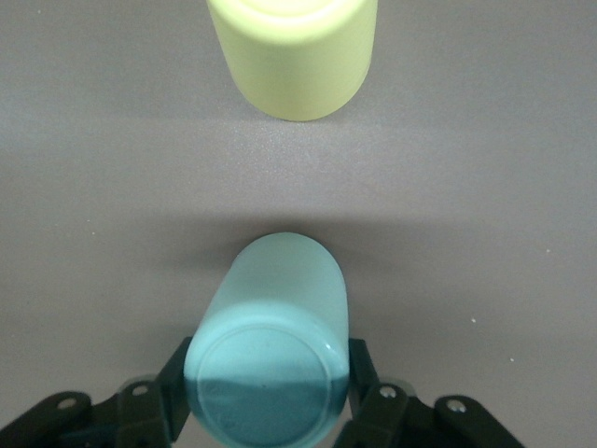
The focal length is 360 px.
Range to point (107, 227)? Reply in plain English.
Point (107, 227) sits 7.9 in from the camera.
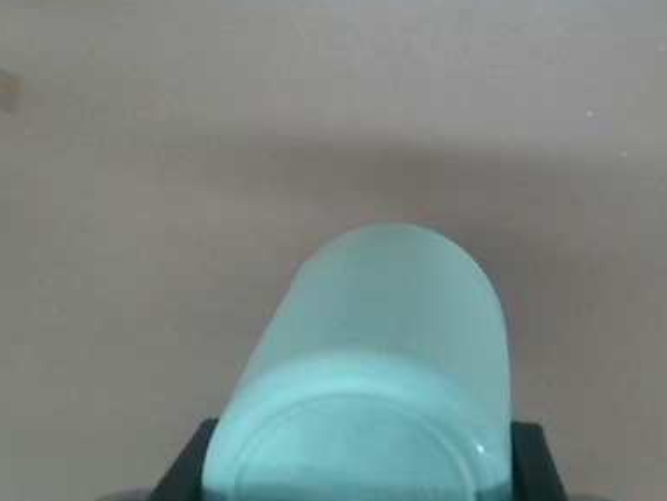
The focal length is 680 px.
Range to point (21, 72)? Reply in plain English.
Point (21, 72) sits 16.6 in from the camera.
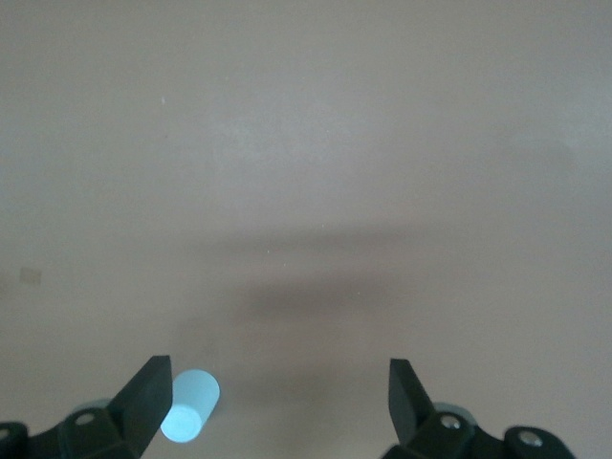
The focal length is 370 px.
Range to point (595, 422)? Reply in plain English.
Point (595, 422) sits 24.6 in from the camera.
